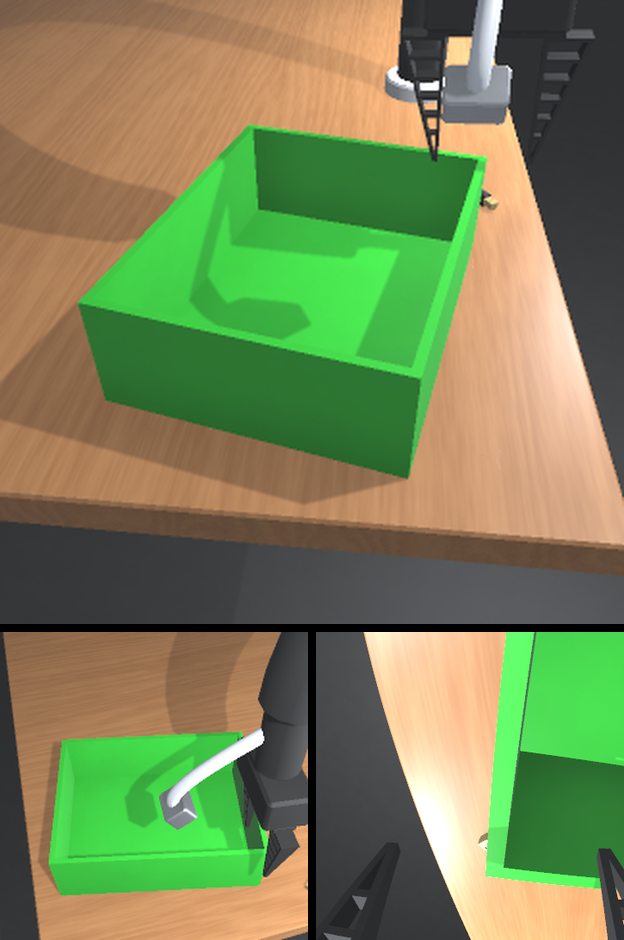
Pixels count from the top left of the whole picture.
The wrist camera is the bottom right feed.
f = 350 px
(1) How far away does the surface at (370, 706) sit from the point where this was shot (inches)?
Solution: That's 45.3 in.
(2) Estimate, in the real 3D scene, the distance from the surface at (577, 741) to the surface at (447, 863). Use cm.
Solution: Roughly 14.0 cm.
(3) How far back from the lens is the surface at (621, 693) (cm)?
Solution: I'd estimate 15.8 cm.
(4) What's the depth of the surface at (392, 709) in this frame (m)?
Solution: 0.193 m, roughly.
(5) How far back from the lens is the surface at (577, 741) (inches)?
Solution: Its depth is about 7.1 in.
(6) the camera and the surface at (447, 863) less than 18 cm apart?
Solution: No.
